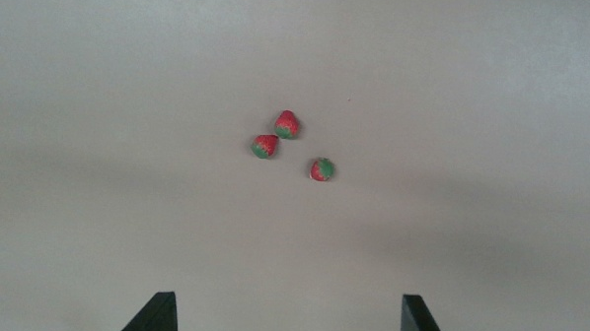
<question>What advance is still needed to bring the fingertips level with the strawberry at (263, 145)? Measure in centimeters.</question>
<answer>Roughly 36.5 centimeters.</answer>
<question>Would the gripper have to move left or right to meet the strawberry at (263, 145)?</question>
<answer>left</answer>
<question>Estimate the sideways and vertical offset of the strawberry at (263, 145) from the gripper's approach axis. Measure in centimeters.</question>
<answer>Left 6.0 centimeters, then up 4.4 centimeters.</answer>
